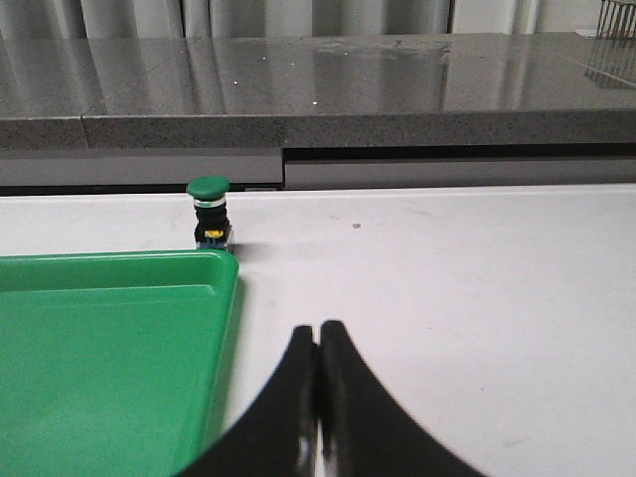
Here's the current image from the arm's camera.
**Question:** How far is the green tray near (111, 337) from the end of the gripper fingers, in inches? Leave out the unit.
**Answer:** 12.0

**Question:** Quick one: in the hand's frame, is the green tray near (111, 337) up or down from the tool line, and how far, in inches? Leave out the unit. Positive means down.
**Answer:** 5.4

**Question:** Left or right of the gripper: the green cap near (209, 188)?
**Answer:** left

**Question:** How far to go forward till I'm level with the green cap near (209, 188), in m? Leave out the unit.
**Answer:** 0.317

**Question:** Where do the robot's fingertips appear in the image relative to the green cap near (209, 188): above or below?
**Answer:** below

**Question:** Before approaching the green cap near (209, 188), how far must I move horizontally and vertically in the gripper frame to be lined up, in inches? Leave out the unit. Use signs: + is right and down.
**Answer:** -3.9, 1.9

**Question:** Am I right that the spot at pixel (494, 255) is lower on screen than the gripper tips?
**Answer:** no

